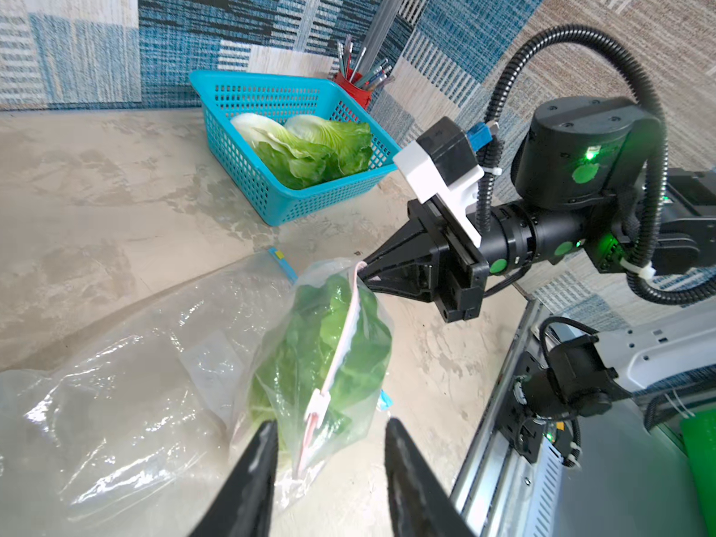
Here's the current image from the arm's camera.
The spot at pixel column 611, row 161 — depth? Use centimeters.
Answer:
about 22.5 cm
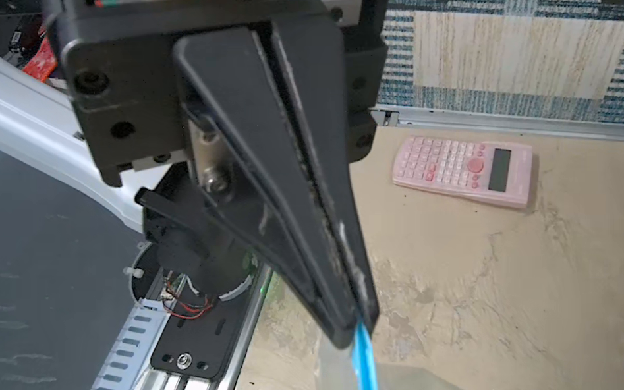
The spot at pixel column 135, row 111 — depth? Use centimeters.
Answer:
about 13.4 cm
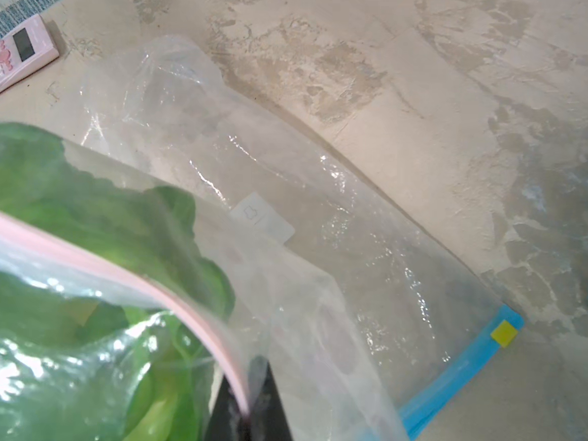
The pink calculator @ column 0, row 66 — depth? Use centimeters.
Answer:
about 36.0 cm
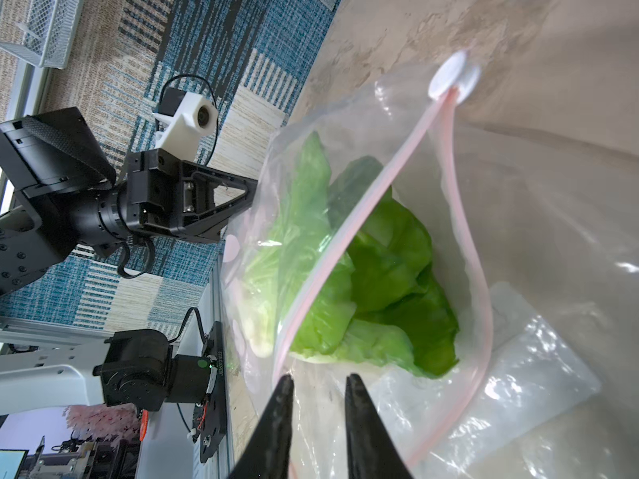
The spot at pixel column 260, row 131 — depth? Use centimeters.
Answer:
about 60.9 cm
